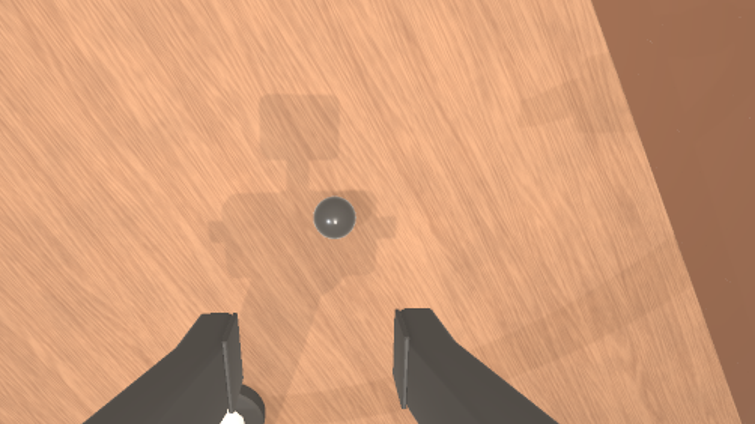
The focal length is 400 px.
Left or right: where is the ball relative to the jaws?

right

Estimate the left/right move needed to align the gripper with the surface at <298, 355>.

26 millimeters left

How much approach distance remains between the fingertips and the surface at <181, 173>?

301 millimeters

